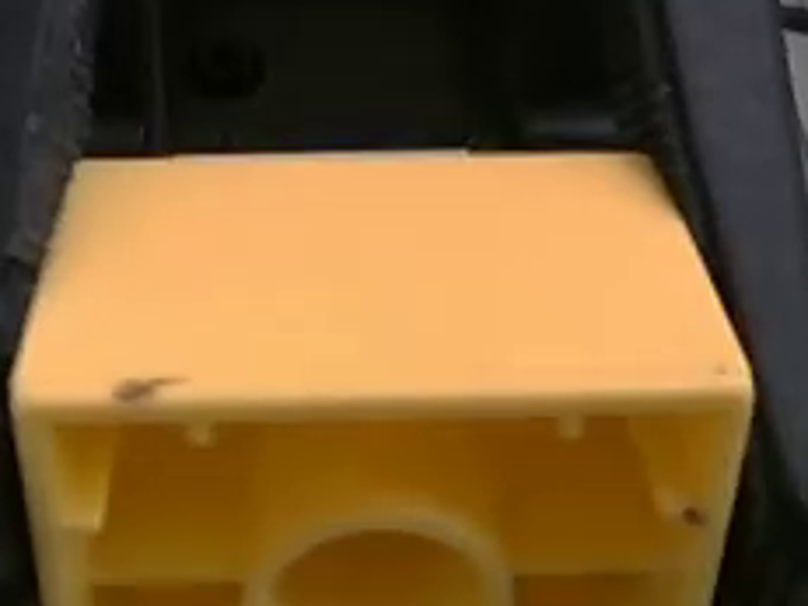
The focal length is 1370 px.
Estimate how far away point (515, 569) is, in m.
0.07
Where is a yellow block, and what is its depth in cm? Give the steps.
Location: (383, 285)
Edges: (36, 551), (722, 551)
Apparent span = 722 − 36 = 686 px
Physical span ≈ 3.3 cm
Distance from the camera = focal length × physical span ÷ apparent span = 1370 × 3.3 ÷ 686 = 6.6 cm
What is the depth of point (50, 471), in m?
0.06
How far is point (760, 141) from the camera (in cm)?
7.3
